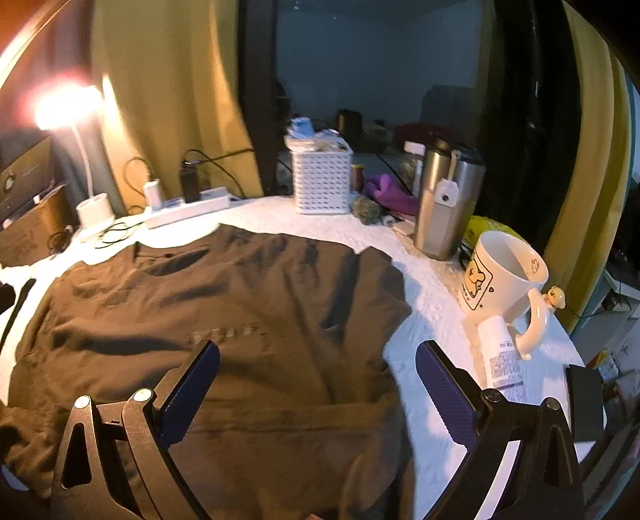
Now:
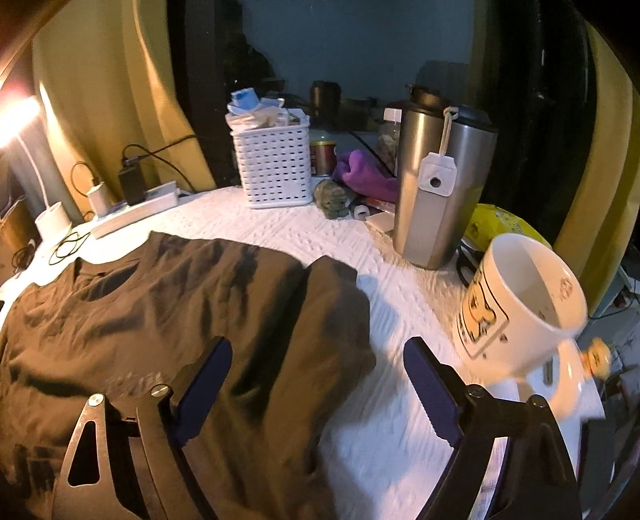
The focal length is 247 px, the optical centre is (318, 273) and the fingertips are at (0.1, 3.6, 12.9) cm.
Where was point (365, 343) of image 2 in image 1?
[404, 299]
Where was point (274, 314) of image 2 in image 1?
[341, 280]
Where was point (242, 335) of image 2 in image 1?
[320, 292]
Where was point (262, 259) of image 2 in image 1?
[324, 248]
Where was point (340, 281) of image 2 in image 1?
[384, 261]
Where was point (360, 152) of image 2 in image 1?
[388, 176]
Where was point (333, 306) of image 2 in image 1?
[382, 275]
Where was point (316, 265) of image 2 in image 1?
[364, 252]
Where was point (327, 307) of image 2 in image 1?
[378, 275]
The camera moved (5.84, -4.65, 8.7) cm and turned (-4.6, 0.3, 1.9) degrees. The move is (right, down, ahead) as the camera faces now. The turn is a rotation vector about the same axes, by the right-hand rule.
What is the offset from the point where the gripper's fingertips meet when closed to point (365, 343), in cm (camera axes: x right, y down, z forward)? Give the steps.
In image 1: (404, 299)
Lens distortion: small
With the camera's turn undone = (404, 299) rotated by (4.6, -0.3, -1.9) degrees = (403, 276)
Disparity in y = 276 - 343 = -67 px
Pixels from centre = 276 - 273 = 3 px
Depth = (focal length · move down - pixels from centre · move ahead) / disparity = (247 · (-4.65) - 3 · 8.7) / (-67) = (-1148.55 - 26.1) / (-67) = -1174.65 / (-67) = 17.5 cm
Right of the camera ≈ 3.5 cm
Down from the camera ≈ 5.2 cm
From the fingertips = (right, down, depth) - fingertips = (3.5, 5.2, 17.5) - (0.1, 3.6, 12.9) = (3.4, 1.6, 4.6) cm
Between the fingers? no
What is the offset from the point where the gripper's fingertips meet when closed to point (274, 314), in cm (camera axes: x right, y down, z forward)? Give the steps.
In image 1: (341, 280)
Lens distortion: small
With the camera's turn undone = (341, 280) rotated by (4.6, -0.3, -1.9) degrees = (340, 259)
Disparity in x = 340 - 274 = 66 px
Pixels from centre = 340 - 318 = 22 px
Depth = (focal length · move right - pixels from centre · move ahead) / disparity = (247 · 5.84 - 22 · 8.7) / 66 = (1442.48 - 191.4) / 66 = 1251.08 / 66 = 19.0 cm
Right of the camera = (x - centre x) · depth / focal length = (274 - 318) · 19.0 / 247 = -3.4 cm
Down from the camera = (y - centre y) · depth / focal length = (314 - 273) · 19.0 / 247 = 3.2 cm
From the fingertips = (right, down, depth) - fingertips = (-3.4, 3.2, 19.0) - (0.1, 3.6, 12.9) = (-3.5, -0.4, 6.1) cm
Between the fingers? no
